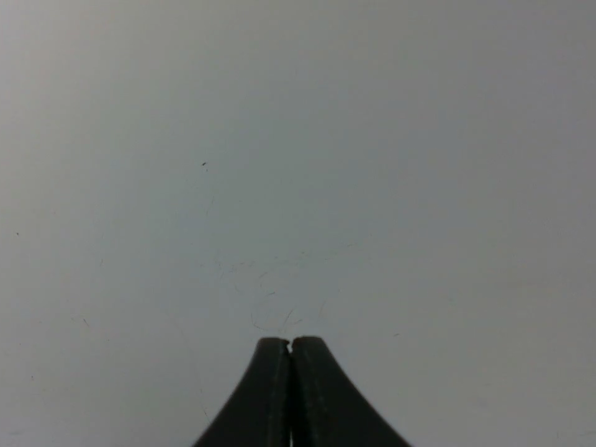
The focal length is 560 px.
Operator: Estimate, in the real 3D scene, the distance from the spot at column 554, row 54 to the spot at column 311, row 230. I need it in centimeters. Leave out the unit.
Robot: 28.9
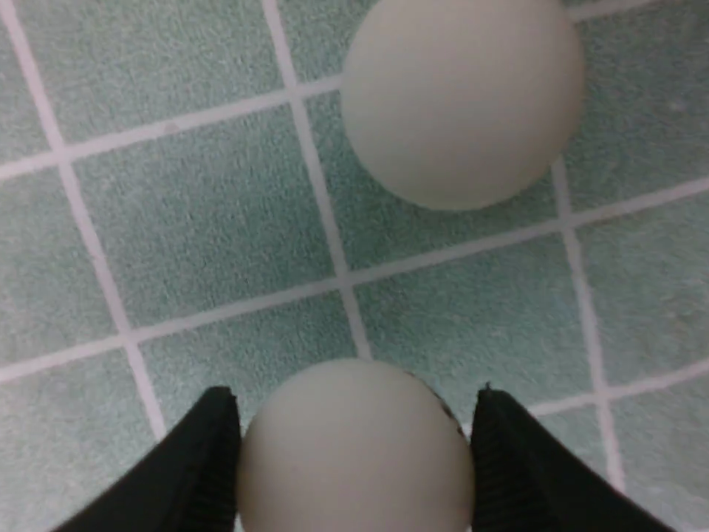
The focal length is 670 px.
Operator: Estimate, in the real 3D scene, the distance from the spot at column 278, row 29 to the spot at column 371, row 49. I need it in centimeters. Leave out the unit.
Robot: 3.1
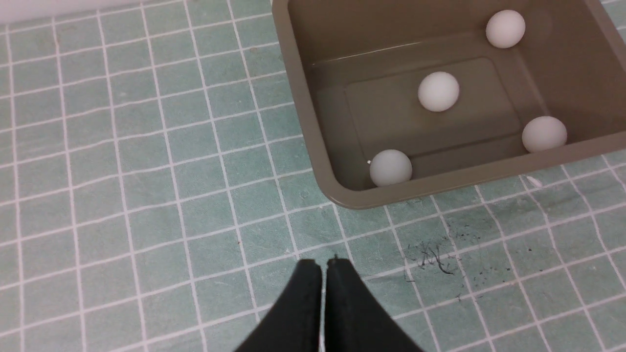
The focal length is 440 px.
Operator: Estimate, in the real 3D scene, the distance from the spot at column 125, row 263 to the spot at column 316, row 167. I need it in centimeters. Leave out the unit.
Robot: 19.6
